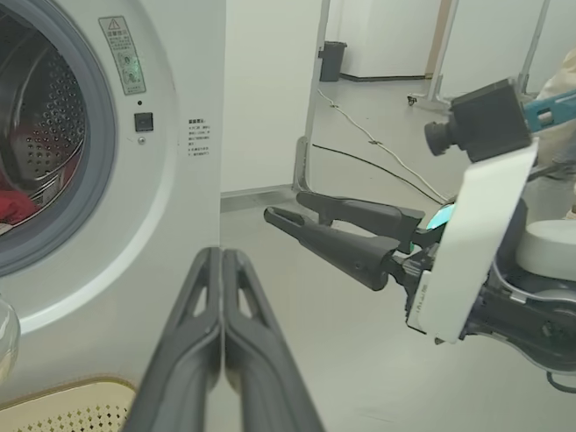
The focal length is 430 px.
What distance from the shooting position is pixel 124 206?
462mm

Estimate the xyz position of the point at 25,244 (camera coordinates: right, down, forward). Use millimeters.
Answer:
(-282, 30, 429)

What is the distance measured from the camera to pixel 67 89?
39.8 centimetres

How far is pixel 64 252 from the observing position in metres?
0.442

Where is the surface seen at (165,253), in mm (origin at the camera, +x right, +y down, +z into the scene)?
(-149, 46, 508)

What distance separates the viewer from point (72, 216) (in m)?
0.432

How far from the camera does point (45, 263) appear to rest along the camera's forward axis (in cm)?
43.5

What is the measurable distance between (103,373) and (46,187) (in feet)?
0.824

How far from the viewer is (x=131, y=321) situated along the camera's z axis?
521 mm

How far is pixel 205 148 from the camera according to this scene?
481mm

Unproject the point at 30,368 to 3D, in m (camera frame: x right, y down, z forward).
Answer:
(-0.295, 0.177, 0.456)

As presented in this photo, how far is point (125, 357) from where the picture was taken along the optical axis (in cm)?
54.0

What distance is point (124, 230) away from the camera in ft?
1.551
